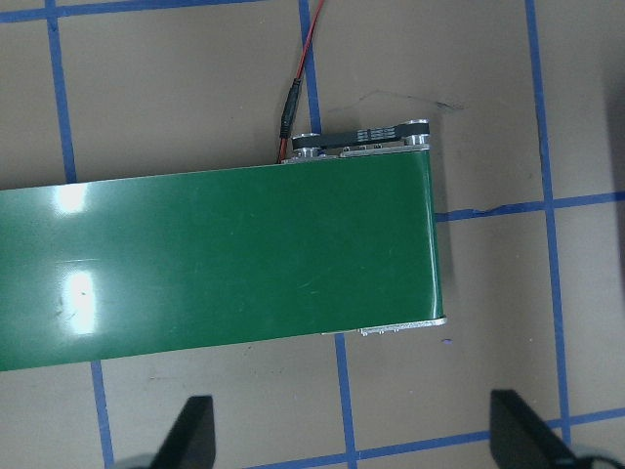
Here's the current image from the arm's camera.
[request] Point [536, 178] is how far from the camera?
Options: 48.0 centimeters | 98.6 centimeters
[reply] 48.0 centimeters
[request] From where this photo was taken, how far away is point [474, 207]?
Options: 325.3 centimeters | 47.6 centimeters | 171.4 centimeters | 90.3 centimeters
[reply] 47.6 centimeters
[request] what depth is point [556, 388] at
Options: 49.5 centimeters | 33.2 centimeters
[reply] 49.5 centimeters
